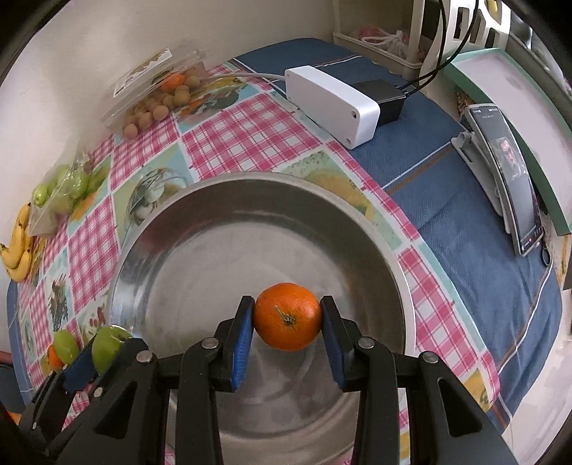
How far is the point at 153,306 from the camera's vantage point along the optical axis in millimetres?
165

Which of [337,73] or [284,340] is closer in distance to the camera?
[284,340]

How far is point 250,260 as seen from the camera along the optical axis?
168mm

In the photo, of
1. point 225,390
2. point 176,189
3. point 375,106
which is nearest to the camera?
point 225,390

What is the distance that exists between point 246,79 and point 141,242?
27.8 cm

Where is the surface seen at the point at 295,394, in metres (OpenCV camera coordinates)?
(0.008, 0.107, 0.132)

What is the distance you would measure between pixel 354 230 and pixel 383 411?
10.9cm

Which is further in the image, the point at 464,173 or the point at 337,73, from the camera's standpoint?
the point at 337,73

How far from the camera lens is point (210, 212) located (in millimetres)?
170

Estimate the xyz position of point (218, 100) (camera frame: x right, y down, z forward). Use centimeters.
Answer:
(-8.9, -19.7, 24.2)

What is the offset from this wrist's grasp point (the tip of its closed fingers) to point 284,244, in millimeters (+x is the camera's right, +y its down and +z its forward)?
(-1, -37, 37)

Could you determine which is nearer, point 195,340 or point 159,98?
point 195,340

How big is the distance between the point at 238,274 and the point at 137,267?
9.2 centimetres

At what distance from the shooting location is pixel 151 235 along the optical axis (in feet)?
0.52

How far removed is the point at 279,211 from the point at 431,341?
0.515 feet

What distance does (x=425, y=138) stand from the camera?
18.8 cm

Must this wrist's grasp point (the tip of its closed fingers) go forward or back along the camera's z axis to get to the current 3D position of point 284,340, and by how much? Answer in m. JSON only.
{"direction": "back", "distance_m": 0.027}

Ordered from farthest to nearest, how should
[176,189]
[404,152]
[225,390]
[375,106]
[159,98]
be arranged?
[159,98]
[176,189]
[404,152]
[375,106]
[225,390]

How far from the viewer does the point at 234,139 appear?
213 mm

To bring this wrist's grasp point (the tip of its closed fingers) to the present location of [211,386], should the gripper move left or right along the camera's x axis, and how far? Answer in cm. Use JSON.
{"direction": "left", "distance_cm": 2.5}

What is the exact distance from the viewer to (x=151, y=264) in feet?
0.55

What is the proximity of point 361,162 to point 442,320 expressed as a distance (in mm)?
155

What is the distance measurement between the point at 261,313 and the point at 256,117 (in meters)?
0.21

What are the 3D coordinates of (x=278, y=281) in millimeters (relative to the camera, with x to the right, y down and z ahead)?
(-5, 27, 161)

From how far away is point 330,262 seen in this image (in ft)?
0.51

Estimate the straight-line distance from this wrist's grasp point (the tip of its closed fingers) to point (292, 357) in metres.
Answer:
0.04

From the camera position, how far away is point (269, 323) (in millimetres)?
104
